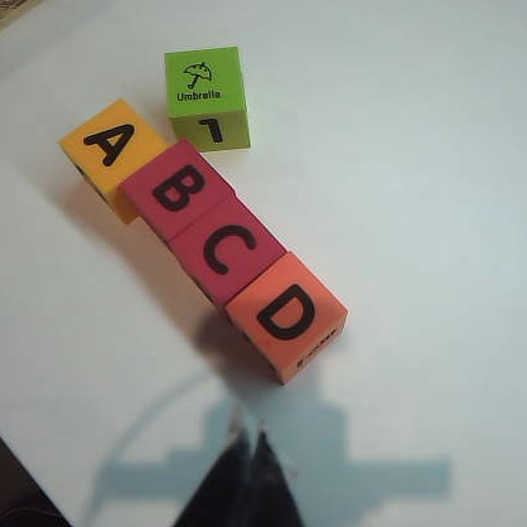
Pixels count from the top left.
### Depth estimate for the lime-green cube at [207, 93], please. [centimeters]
38.1 cm.

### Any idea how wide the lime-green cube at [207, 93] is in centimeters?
5.1 cm.

